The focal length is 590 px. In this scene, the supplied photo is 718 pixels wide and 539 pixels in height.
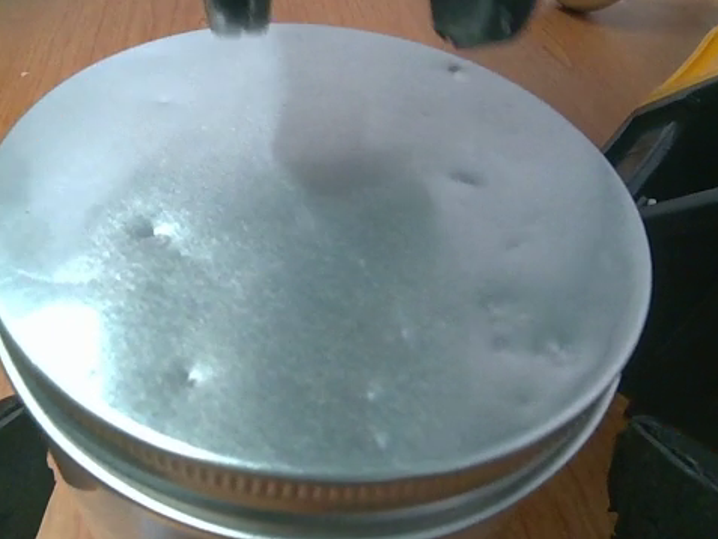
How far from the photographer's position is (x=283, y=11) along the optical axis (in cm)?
33.2

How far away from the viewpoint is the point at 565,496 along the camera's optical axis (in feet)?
0.522

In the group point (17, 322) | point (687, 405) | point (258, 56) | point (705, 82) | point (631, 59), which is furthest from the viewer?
point (631, 59)

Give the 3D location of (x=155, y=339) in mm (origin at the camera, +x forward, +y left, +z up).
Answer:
(56, 20, -7)

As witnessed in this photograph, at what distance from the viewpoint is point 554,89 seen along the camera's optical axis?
31.3cm

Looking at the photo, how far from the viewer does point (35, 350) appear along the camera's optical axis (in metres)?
0.054

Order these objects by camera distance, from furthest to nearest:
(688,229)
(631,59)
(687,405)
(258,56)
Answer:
(631,59) > (687,405) > (688,229) > (258,56)

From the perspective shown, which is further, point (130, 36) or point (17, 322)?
point (130, 36)

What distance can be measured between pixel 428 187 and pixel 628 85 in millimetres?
304

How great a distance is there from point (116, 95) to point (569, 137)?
64 mm

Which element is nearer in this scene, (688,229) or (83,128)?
(83,128)

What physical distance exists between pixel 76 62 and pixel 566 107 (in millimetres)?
243

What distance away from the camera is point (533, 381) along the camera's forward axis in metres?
0.059

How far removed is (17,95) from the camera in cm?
24.2

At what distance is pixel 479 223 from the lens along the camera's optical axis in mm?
71

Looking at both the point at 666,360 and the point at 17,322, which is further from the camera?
the point at 666,360

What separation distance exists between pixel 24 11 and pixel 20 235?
0.300m

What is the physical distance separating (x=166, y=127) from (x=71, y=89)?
0.016 meters

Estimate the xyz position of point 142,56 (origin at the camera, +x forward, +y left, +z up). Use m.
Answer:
(0.085, 0.033, 0.032)

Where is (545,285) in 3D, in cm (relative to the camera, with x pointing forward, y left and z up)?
(6.7, -2.1, -0.2)

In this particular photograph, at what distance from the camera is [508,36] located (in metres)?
0.068

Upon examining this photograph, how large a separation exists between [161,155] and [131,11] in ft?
0.942

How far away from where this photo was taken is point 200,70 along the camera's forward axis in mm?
85
